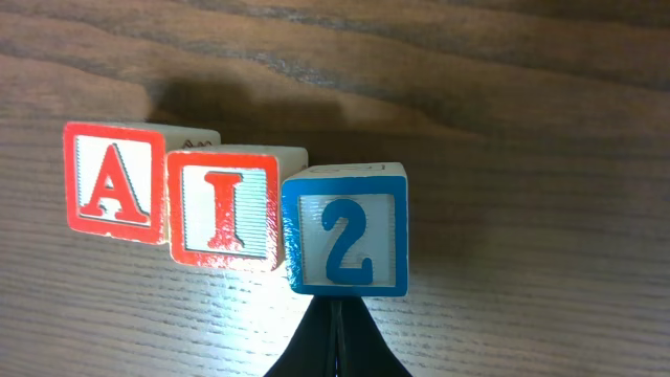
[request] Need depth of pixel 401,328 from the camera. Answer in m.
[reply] ~0.114 m
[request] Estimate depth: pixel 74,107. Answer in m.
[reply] ~0.121 m
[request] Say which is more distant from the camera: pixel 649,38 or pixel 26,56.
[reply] pixel 26,56
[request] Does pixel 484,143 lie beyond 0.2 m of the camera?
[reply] no
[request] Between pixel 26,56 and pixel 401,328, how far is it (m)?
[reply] ~0.163 m
